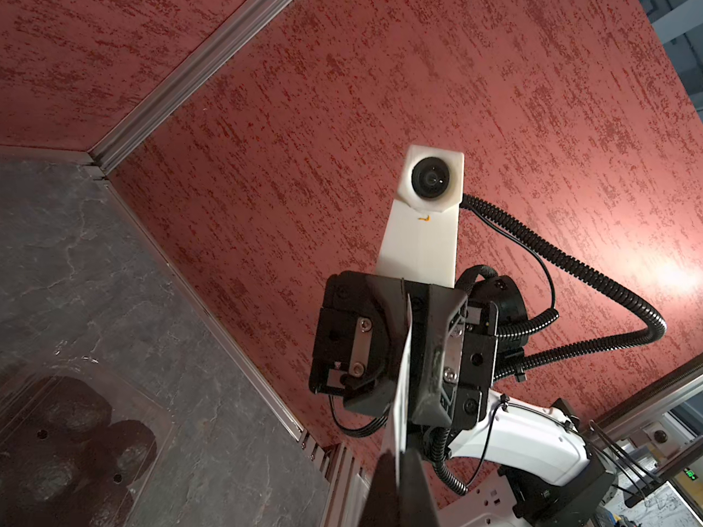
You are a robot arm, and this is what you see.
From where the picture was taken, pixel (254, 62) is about 70.9 cm away.
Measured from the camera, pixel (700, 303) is 65.2 cm away.
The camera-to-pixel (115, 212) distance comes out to 69.0 cm.
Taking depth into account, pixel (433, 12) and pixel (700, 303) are 73.6 cm apart.
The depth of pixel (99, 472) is 37.0 cm.
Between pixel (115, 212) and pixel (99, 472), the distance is 44.7 cm.
